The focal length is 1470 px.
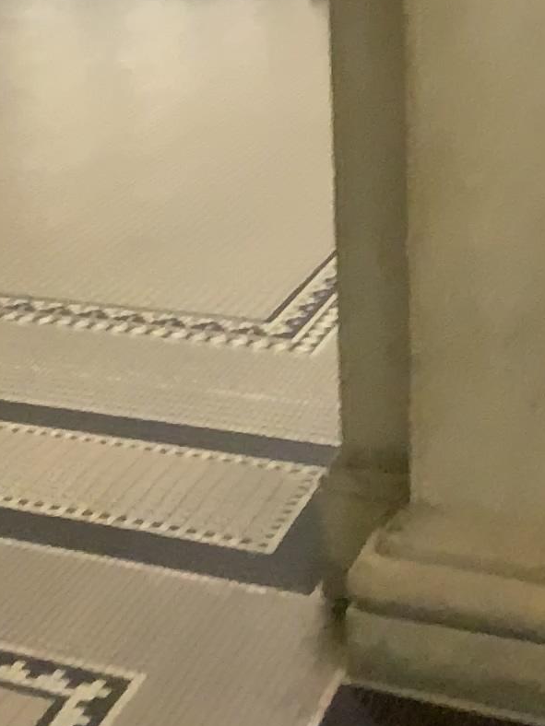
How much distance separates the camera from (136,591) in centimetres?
294

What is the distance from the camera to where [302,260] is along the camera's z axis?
4.77m

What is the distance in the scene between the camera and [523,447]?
249 cm

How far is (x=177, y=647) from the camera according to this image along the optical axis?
2767 mm

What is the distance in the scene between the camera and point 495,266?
2391 mm

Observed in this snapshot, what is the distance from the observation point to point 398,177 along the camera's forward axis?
8.16ft

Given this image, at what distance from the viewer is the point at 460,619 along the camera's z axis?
2566 millimetres

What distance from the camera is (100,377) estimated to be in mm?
3938
